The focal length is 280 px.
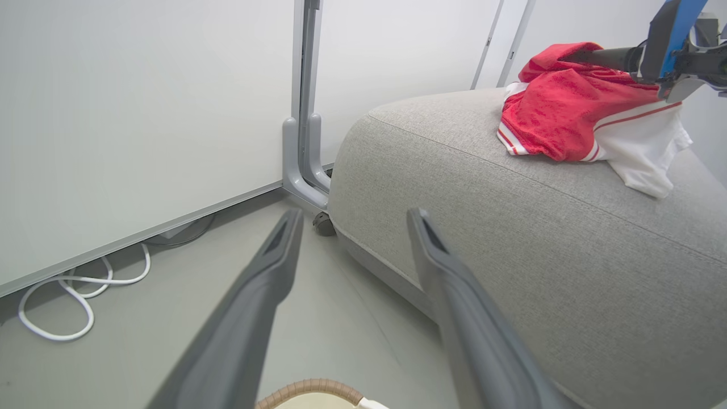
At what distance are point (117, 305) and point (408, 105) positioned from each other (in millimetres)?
603

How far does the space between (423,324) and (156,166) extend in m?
0.558

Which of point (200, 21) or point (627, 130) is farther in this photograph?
point (200, 21)

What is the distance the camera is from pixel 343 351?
45.4 cm

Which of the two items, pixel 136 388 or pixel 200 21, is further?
pixel 200 21

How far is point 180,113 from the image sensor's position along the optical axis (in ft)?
1.533

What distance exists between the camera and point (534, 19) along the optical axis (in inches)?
43.99

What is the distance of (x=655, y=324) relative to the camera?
24.6 centimetres

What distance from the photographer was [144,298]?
0.477m

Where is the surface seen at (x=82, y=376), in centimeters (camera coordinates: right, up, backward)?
(-39.5, -25.5, -36.1)

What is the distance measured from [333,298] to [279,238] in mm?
487

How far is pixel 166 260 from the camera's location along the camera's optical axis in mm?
555

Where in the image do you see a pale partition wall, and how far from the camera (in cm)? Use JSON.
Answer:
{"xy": [142, 114], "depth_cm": 42.5}

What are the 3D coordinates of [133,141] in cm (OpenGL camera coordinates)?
(-36.7, 8.6, -43.1)

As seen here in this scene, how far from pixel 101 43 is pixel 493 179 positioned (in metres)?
0.538

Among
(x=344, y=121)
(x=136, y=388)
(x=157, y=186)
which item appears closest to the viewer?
(x=136, y=388)

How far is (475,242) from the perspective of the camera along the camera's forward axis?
34.5cm

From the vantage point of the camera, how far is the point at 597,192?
0.937 ft
